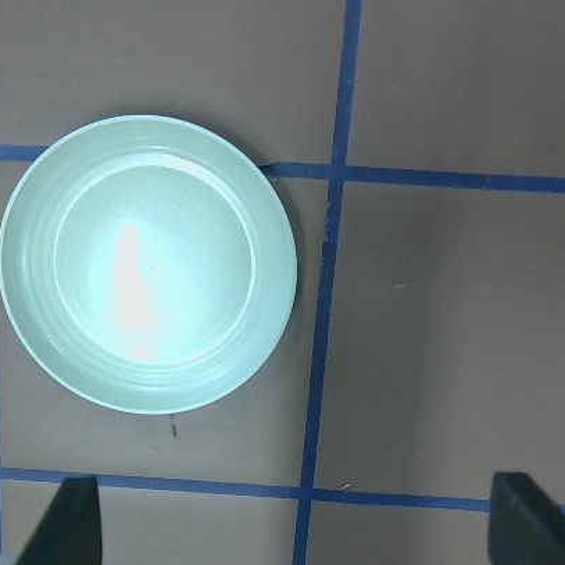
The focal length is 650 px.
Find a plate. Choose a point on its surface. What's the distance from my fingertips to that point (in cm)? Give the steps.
Where the fingertips would meet: at (293, 488), depth ≈ 15.9 cm
Plate: at (147, 263), depth ≈ 44.3 cm
Forward = object depth - fingertip depth = 44.3 - 15.9 = 28.4 cm
Right of the fingertips ≈ -7.9 cm
Down from the fingertips ≈ -8.5 cm
Straight-line distance = sqrt(forward^2 + right^2 + down^2) = sqrt(28.4^2 + (-7.9)^2 + (-8.5)^2) = 30.7 cm
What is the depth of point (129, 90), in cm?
42.2
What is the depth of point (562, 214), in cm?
43.4
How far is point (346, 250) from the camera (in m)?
0.444
